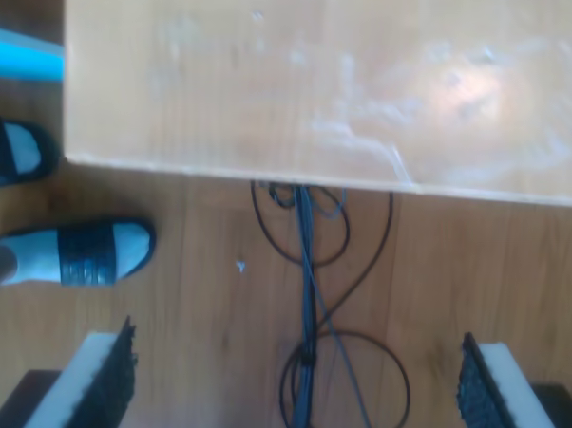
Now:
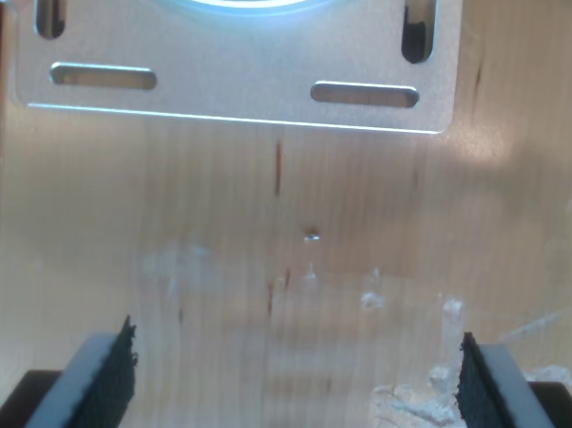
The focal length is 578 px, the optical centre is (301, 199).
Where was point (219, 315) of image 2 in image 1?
[202, 68]
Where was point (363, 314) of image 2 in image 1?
[292, 67]
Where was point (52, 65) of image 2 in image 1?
out of view
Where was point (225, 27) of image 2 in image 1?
out of view
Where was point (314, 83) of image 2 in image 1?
out of view
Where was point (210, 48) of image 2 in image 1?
out of view
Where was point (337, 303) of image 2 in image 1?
[276, 60]
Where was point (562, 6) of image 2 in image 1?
out of view
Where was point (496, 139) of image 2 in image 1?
out of view
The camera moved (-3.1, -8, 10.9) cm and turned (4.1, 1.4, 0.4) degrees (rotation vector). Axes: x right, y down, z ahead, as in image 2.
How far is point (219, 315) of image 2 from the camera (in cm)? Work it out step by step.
In image 1: (202, 68)
Lens distortion: small
Without the rotation = (202, 68) rotated by (-4.1, -1.4, -0.4) degrees = (188, 111)
Disparity in y = 111 - 315 = -204 px
Pixels from centre = 111 - 199 = -88 px
Depth = (focal length × move down - pixels from centre × move ahead) / disparity = (578 × (-8) - (-88) × 10.9) / (-204) = (-4624 - (-959.2)) / (-204) = -3664.8 / (-204) = 18.0 cm
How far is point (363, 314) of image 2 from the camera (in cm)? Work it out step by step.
In image 1: (292, 67)
Lens distortion: small
Without the rotation = (292, 67) rotated by (-4.1, -1.4, -0.4) degrees = (277, 110)
Disparity in y = 110 - 314 = -204 px
Pixels from centre = 110 - 199 = -89 px
Depth = (focal length × move down - pixels from centre × move ahead) / disparity = (578 × (-8) - (-89) × 10.9) / (-204) = (-4624 - (-970.1)) / (-204) = -3653.9 / (-204) = 17.9 cm
